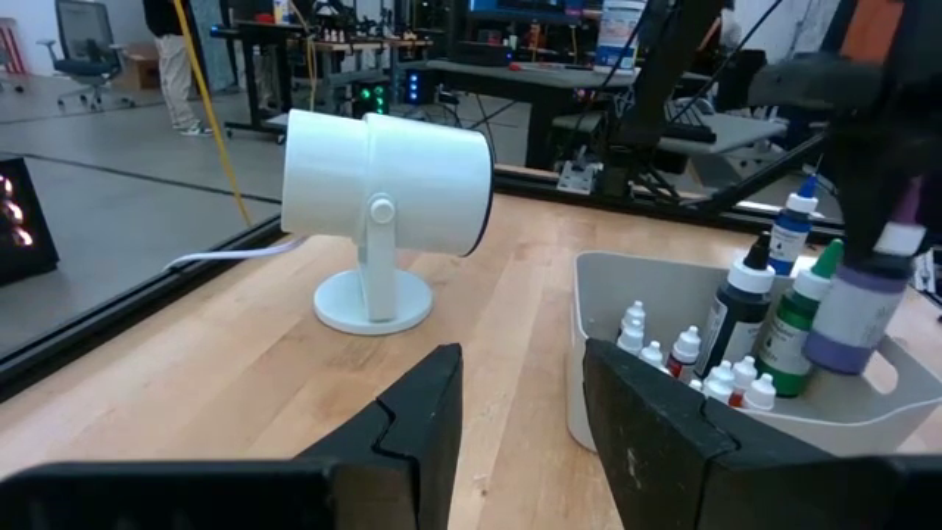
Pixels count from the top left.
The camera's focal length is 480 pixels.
Query: What distance along the pointing axis separates the jaws from the bin seen at column 601, row 302? No need to be exact. Reply in plain English.
Result: Depth-wise, along the approach, the bin seen at column 601, row 302 lies in front of the fingers by 258 millimetres.
Query: How far sideways must you move the gripper to be aligned with the bin seen at column 601, row 302? No need to be exact. Reply in plain English.
Result: To line the gripper up with the bin seen at column 601, row 302, it needs to move 91 millimetres to the right.
